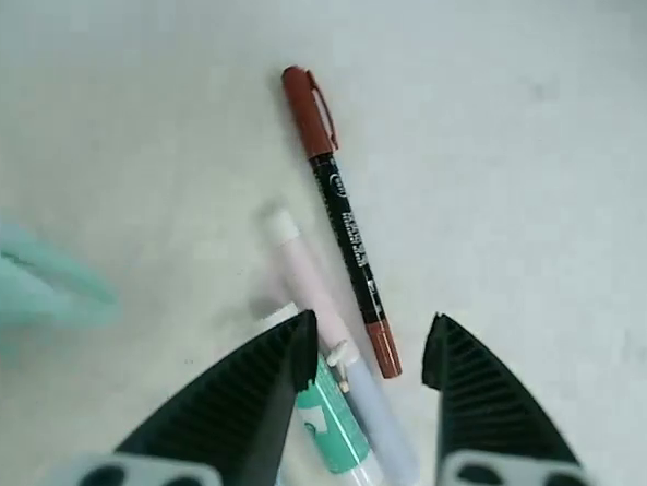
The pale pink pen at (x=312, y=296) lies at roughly 0.219 metres from the camera.
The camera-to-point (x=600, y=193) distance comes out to 0.241 metres.
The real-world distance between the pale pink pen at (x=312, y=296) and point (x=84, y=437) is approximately 0.107 metres.
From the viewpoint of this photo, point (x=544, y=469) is 0.076 metres away.
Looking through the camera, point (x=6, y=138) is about 0.210 metres away.
